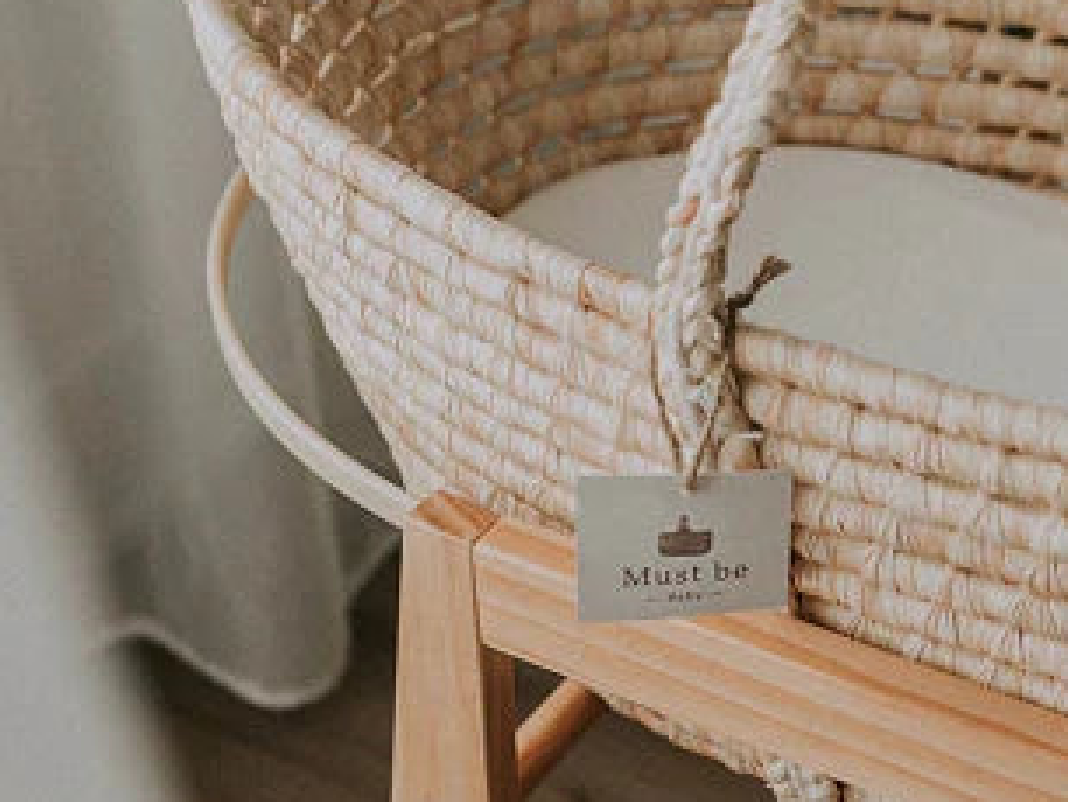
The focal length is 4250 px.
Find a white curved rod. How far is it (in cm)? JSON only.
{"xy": [267, 393], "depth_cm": 158.7}
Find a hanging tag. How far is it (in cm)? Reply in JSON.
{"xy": [681, 544], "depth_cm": 145.2}
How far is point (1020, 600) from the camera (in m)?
1.436
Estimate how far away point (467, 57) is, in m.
1.847
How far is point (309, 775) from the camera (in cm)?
206.5
